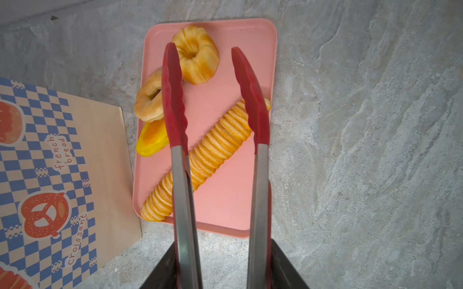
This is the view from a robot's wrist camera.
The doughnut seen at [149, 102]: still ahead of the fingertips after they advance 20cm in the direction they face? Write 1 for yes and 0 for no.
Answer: 1
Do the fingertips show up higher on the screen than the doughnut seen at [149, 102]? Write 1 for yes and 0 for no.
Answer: 0.
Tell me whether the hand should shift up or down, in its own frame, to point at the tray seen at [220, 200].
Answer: Down.
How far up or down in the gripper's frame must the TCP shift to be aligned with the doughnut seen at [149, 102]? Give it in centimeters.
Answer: Up: 3.3cm.
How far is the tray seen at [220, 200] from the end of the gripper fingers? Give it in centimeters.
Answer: 23.1cm.
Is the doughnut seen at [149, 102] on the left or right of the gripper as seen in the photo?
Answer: Left.
